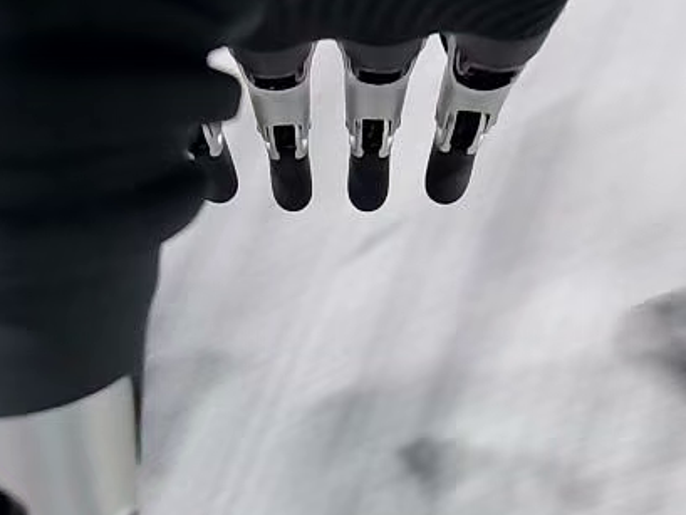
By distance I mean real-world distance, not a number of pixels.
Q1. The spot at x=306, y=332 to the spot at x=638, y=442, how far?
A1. 28.8 cm

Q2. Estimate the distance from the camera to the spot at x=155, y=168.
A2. 6.3 cm

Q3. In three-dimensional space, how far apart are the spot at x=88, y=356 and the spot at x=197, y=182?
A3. 2.7 cm

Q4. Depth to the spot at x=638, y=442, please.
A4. 42.0 cm

